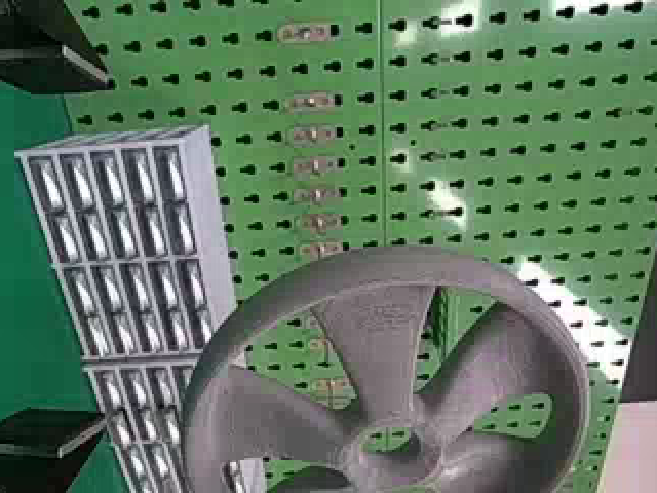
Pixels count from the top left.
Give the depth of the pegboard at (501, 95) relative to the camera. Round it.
Close to 70 centimeters.
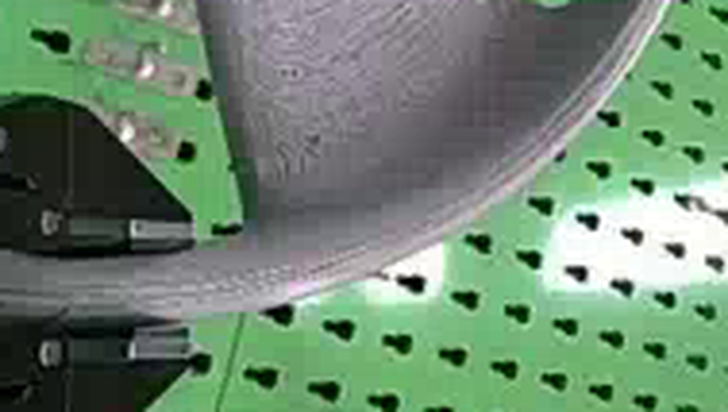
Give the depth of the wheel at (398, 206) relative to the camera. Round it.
Close to 17 centimeters.
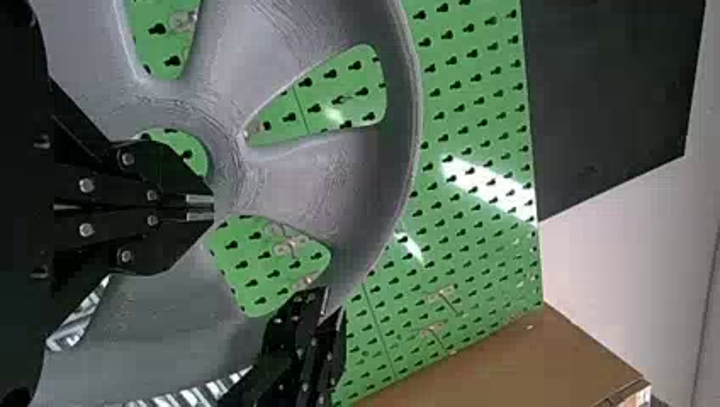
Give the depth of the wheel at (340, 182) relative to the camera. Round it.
Close to 24 centimeters.
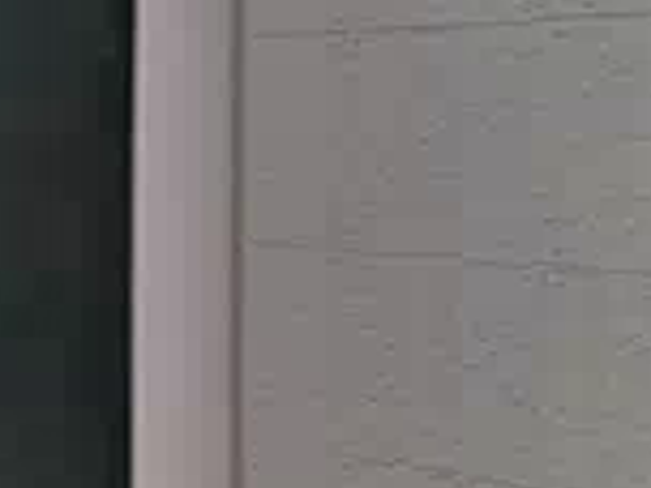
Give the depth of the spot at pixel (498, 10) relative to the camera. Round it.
Close to 115 centimeters.
